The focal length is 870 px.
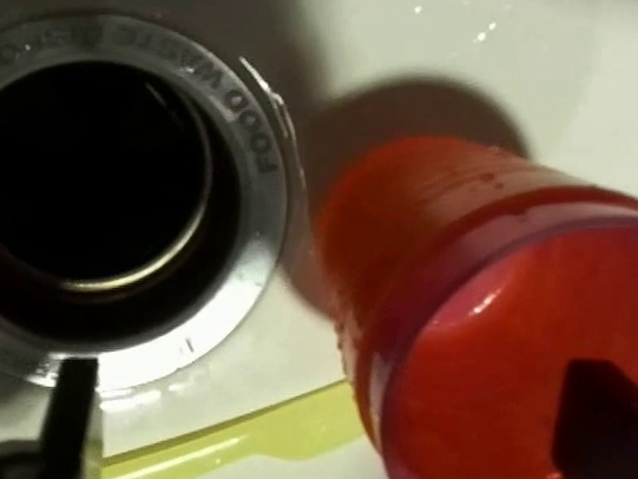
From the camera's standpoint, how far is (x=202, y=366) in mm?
268

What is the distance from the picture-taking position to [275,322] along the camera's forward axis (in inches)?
10.63

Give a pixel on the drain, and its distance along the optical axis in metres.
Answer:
(89,181), 0.247 metres

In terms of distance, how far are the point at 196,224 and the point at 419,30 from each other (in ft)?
0.272

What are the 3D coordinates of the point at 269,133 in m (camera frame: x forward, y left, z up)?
(0.247, 0.014, 0.030)

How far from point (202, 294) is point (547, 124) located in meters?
0.112

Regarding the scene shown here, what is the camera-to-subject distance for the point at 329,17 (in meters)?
0.240

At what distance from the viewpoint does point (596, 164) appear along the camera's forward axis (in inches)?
10.91

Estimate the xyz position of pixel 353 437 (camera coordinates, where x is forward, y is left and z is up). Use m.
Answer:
(0.290, -0.011, -0.066)

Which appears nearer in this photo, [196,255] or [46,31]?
[46,31]

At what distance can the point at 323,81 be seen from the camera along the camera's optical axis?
246 millimetres

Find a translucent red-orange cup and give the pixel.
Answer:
[501,345]

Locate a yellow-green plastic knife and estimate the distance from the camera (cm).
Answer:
[230, 451], 27.8 cm

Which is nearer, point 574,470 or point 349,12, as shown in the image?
point 574,470

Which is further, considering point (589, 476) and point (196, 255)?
point (196, 255)

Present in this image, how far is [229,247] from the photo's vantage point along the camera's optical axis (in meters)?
0.262

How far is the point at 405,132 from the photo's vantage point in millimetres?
258

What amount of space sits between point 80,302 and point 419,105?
0.377 ft

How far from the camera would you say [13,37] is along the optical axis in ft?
0.712
